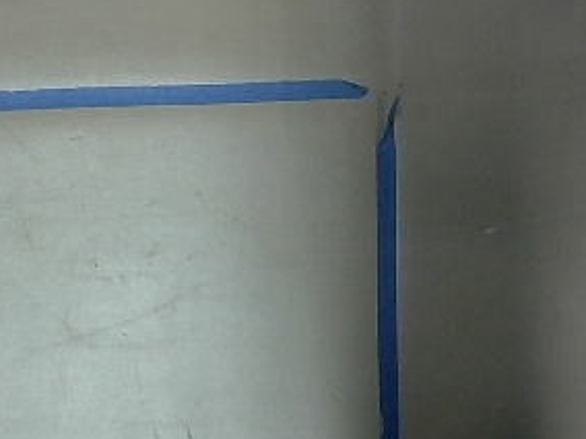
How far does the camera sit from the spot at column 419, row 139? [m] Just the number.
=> 0.486
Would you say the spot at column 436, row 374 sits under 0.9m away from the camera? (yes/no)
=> Yes
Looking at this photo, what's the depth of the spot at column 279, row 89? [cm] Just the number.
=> 48.3
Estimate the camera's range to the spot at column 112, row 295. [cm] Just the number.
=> 49.4
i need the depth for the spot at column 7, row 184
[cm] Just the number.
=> 48.7
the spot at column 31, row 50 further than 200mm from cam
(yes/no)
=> Yes
